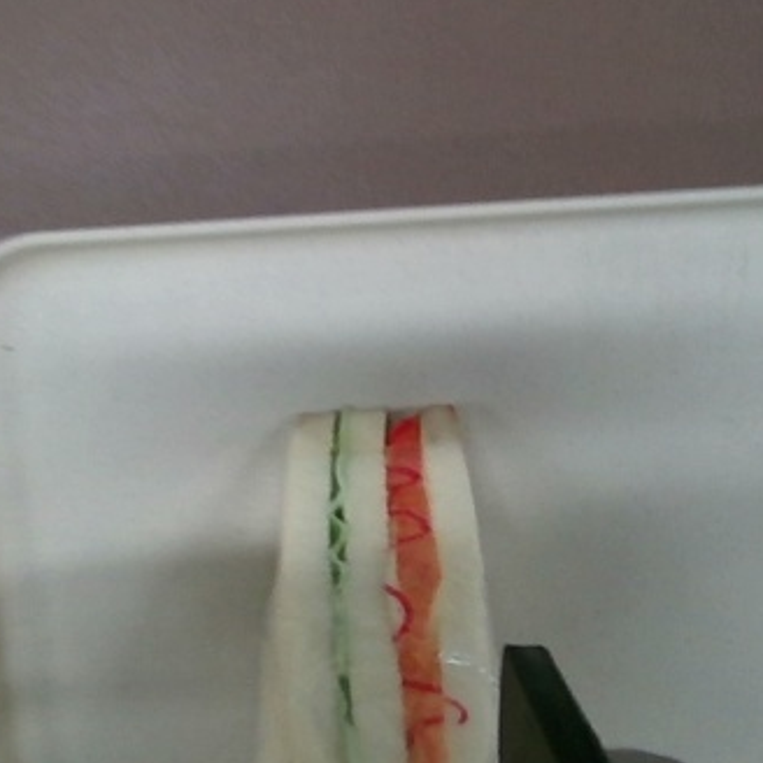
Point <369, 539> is 3 cm above the table.
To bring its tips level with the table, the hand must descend 11 cm.
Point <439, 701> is 7 cm above the table.
